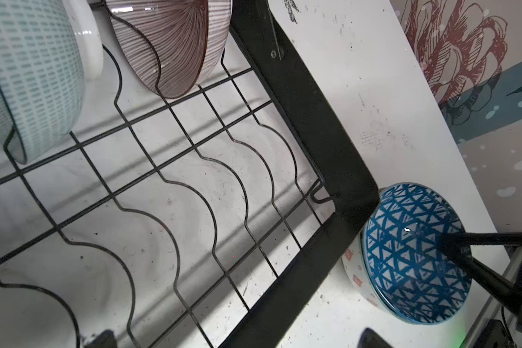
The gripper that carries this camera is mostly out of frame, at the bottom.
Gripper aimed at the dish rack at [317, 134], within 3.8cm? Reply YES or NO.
NO

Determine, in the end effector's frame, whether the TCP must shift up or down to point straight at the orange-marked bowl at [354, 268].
down

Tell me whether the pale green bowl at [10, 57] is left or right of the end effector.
left

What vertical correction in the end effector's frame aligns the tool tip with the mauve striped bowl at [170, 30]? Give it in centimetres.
up by 11.0cm

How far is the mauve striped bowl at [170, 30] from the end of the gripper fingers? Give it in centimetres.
21.9cm

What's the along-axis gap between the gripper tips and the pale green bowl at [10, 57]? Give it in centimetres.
4.5cm

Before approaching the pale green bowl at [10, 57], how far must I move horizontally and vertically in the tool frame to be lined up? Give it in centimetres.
left by 8.4cm, up by 9.0cm

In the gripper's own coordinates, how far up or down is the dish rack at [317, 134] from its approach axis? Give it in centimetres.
up by 3.2cm

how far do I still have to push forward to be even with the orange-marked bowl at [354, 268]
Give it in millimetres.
115mm

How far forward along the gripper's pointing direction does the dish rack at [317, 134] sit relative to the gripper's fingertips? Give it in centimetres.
16.8cm

